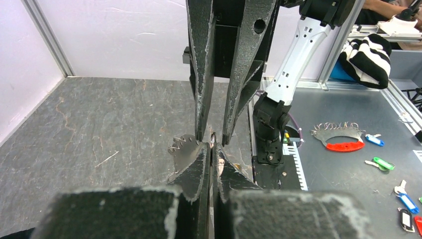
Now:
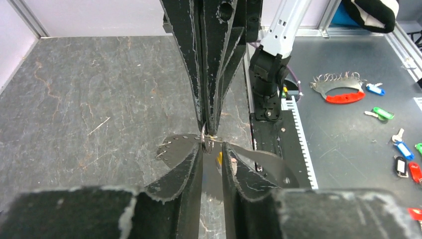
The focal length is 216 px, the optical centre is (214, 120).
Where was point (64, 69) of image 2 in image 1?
[83, 104]
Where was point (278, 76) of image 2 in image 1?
[279, 122]
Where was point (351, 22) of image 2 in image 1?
[348, 78]
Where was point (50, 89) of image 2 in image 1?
[67, 122]
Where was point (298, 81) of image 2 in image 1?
[299, 128]
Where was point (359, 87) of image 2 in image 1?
[358, 137]
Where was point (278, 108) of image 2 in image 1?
[280, 152]
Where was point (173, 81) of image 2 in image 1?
[181, 122]
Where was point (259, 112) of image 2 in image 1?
[261, 155]
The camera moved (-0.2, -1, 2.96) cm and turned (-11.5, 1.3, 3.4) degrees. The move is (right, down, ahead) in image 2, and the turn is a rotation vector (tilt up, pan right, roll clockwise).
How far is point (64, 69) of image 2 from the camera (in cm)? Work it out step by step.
In image 1: (83, 104)
Lens distortion: small
Without the rotation = (83, 104) rotated by (11.5, -1.3, -3.4) degrees = (70, 67)
Disparity in x = 70 − 64 = 6 px, too small to triangulate
Estimated depth ≈ 66.4 cm
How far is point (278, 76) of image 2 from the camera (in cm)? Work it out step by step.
In image 1: (279, 122)
Lens distortion: small
Without the rotation = (279, 122) rotated by (11.5, -1.3, -3.4) degrees = (274, 74)
Disparity in x = 274 − 278 = -4 px, too small to triangulate
Estimated depth ≈ 50.2 cm
